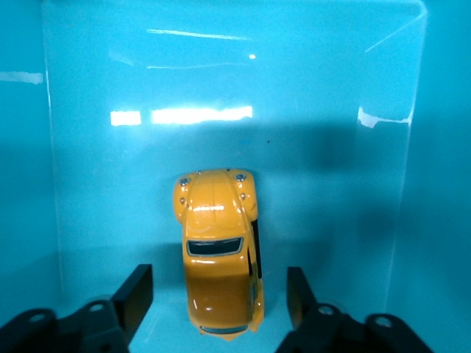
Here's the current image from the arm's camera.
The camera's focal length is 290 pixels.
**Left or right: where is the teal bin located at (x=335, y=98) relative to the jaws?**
Right!

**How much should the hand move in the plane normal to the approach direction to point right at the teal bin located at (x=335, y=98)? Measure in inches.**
Move 2.7 in to the right and 4.3 in up.

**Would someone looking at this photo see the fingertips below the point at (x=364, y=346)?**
No.

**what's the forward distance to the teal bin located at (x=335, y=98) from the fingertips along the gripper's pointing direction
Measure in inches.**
About 0.5 in, forward only.

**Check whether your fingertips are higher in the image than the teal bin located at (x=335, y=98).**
No.

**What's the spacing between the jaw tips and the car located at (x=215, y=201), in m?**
My estimate: 0.050 m.

